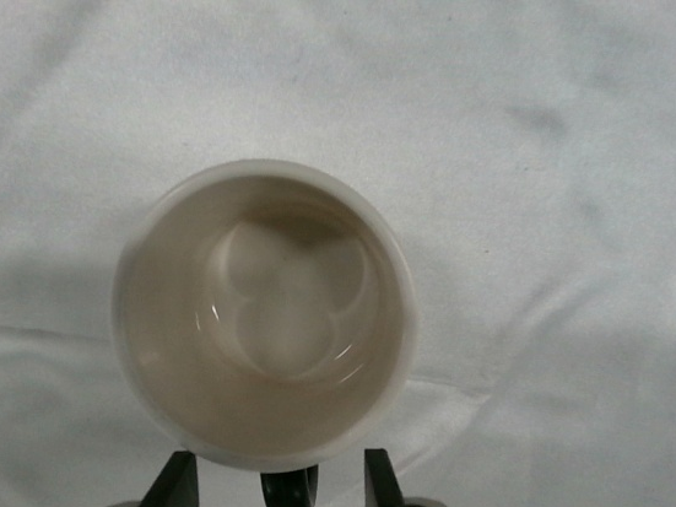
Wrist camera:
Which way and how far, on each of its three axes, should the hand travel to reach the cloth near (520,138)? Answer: right: 10.5 cm; up: 12.5 cm; forward: 6.2 cm
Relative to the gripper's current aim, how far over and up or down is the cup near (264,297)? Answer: left: 1.0 cm; up: 5.3 cm
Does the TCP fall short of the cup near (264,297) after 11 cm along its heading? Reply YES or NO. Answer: NO
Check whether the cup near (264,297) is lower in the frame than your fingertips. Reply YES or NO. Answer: NO
